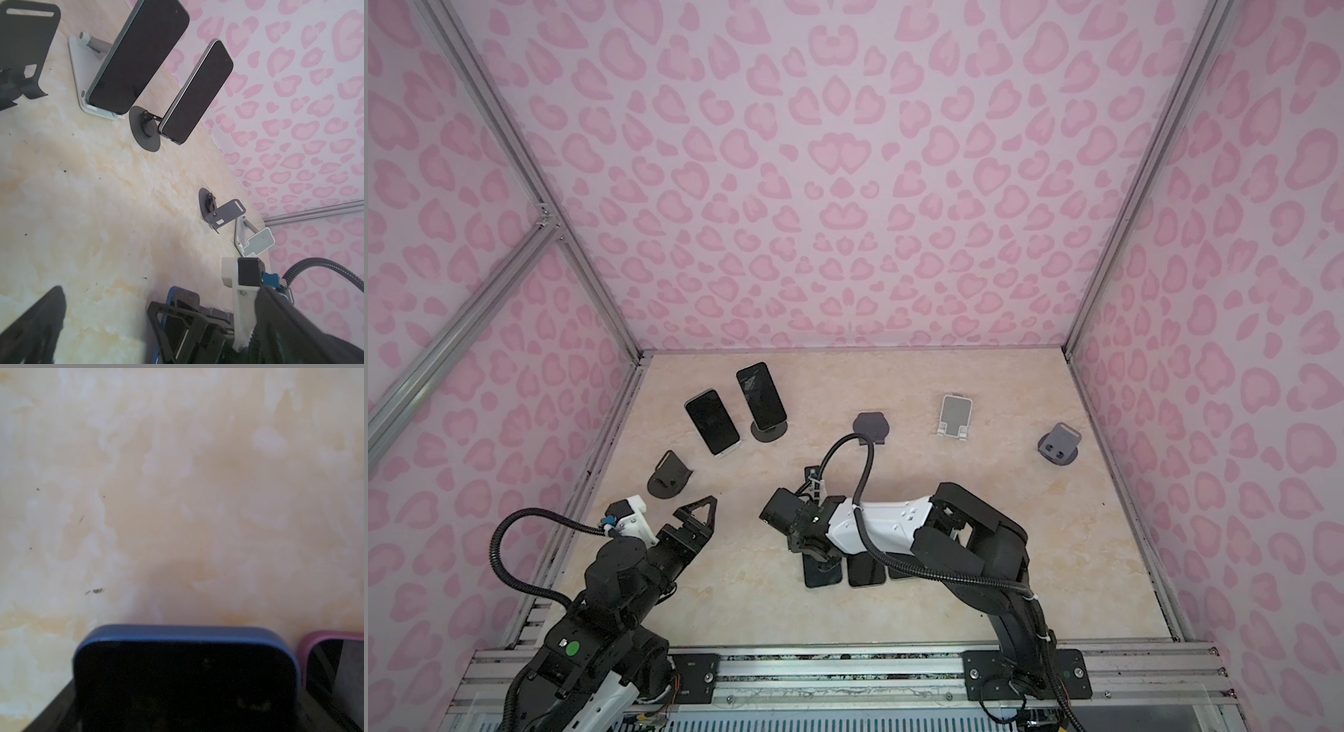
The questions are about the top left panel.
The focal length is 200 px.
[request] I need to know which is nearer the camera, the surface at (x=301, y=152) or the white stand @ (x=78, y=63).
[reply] white stand @ (x=78, y=63)
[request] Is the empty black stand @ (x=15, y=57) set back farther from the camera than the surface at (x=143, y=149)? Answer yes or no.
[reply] no
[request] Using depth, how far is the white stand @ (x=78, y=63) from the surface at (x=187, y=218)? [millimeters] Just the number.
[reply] 309
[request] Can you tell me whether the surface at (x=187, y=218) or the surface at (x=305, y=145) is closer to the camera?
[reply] surface at (x=187, y=218)
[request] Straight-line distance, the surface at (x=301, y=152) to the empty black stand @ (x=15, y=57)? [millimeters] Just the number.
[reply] 782
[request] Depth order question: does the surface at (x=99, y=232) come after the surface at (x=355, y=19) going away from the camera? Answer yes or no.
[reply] no
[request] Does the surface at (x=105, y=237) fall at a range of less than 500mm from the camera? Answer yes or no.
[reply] yes
